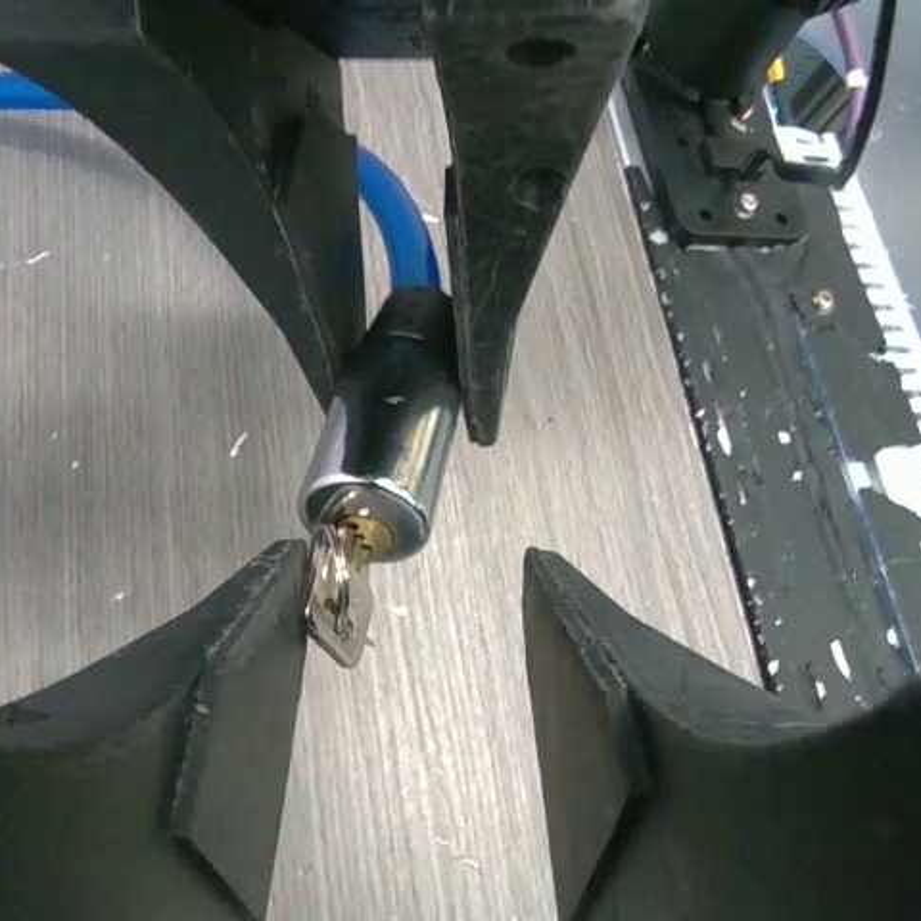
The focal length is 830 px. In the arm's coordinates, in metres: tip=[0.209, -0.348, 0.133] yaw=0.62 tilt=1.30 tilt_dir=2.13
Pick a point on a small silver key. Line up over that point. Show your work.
Small silver key: pixel (340, 603)
Spot straight below the gripper: (410, 564)
Error right in the image ≈ -0.012 m
Error up in the image ≈ -0.008 m
Image right, in the arm's axes = (cos(yaw), sin(yaw)) = (cos(0.62), sin(0.62)) = (0.814, 0.581)
Image up, in the arm's axes = (-sin(yaw), cos(yaw)) = (-0.581, 0.814)
Move = error right × image right + error up × image up = -0.012 × (0.814, 0.581) + (-0.008) × (-0.581, 0.814) = (-0.005, -0.013) m
Goal = tip + move = (0.209, -0.348) + (-0.005, -0.013) = (0.204, -0.361) m
Distance to move = √((-0.005)² + (-0.013)²) = 0.014 m
Already lined up (within 0.02 m)? 0.014 < 0.02, so yes
